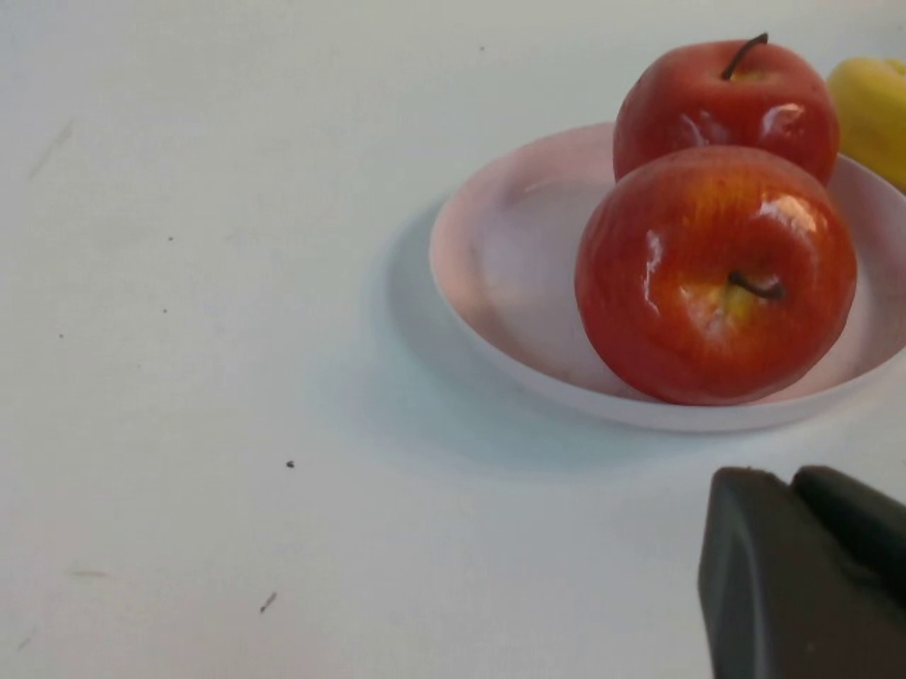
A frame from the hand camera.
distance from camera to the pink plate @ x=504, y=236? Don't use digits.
three hundred sixty-five millimetres
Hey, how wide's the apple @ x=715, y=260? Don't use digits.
eighty millimetres
